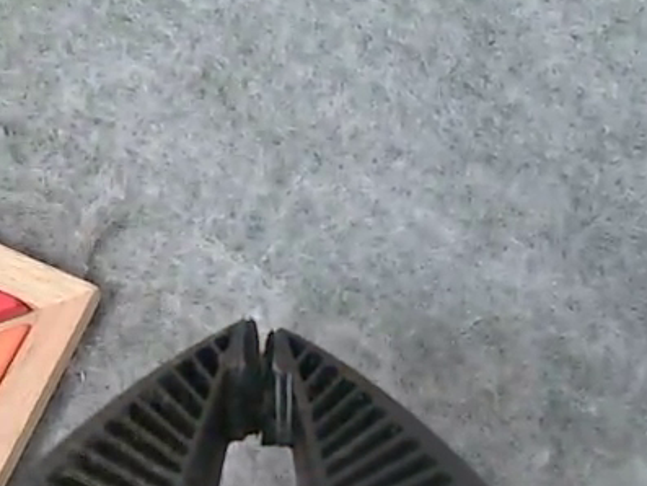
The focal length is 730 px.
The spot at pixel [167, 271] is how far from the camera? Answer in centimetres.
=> 19
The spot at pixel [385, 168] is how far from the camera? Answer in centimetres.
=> 21
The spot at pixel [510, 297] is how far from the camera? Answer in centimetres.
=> 20
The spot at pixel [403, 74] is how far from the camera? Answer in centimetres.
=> 22
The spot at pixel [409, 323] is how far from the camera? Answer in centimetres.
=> 19
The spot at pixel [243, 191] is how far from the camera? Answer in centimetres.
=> 20
